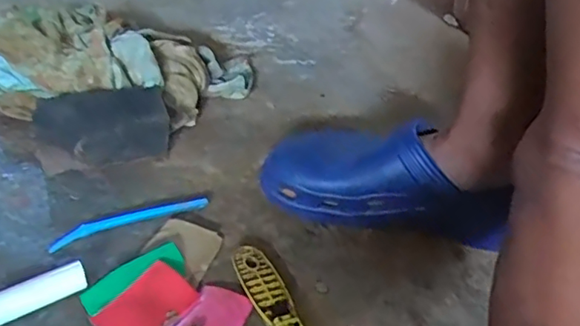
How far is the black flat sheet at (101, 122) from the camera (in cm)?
57.2
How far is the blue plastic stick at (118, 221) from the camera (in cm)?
50.9
